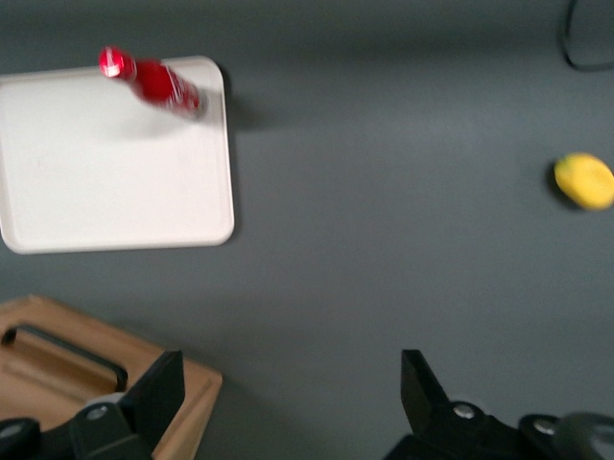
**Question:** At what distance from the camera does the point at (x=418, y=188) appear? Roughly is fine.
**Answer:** ~532 mm

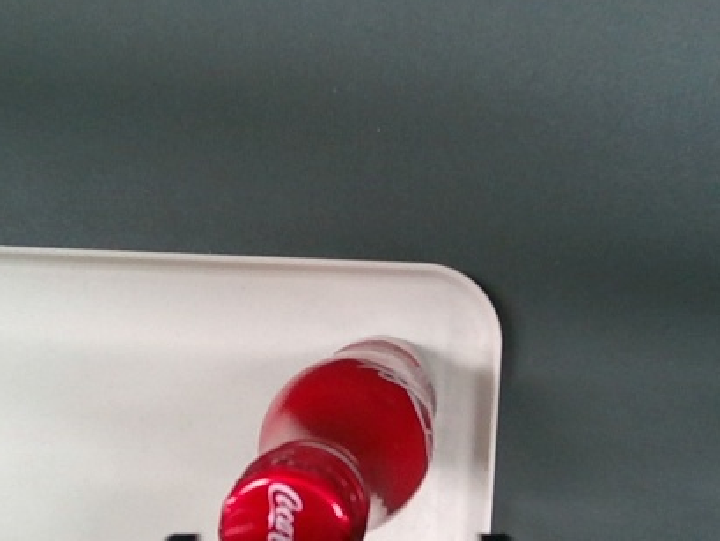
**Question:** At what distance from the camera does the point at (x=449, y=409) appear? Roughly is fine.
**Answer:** ~309 mm

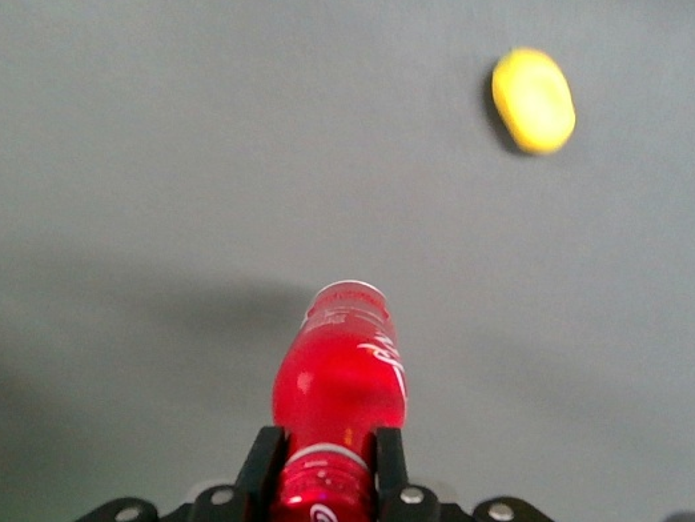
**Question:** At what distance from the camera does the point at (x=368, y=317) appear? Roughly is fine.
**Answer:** ~194 mm

